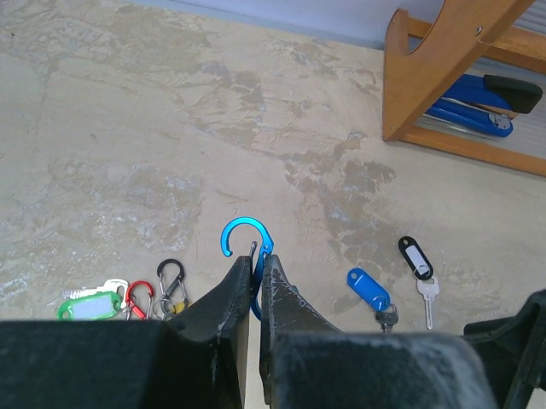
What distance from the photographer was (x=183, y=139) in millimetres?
342

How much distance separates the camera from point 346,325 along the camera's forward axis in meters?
0.307

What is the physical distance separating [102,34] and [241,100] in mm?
173

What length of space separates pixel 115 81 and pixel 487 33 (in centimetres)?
34.4

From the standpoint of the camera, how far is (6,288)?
0.267 metres

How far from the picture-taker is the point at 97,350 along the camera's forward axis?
31mm

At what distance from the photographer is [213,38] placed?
39.5 centimetres

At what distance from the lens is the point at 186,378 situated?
0.142 feet

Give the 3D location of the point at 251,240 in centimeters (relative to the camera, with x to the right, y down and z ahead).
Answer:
(-2.5, 3.2, 31.8)

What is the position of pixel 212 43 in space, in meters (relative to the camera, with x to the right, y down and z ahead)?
(-0.078, -0.195, 0.392)

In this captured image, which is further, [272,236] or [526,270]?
[526,270]

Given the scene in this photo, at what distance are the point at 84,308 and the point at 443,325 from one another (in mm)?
328

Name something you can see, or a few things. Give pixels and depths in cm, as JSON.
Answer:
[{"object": "blue stapler", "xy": [478, 106], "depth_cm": 40.0}, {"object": "green tag", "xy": [90, 305], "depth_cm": 27.1}, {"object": "red hook", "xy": [139, 298], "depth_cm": 28.1}, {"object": "black hook", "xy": [171, 277], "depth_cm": 29.3}, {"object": "white label", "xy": [414, 257], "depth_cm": 33.9}, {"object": "blue-tagged key", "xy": [367, 288], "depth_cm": 31.7}]

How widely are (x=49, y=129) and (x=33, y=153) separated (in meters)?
0.028

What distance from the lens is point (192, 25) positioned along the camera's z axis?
1.300 feet

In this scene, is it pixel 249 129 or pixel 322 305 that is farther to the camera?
pixel 249 129

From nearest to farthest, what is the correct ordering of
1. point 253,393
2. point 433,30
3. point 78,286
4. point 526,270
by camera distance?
point 253,393, point 78,286, point 433,30, point 526,270

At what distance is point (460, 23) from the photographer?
27.1 centimetres
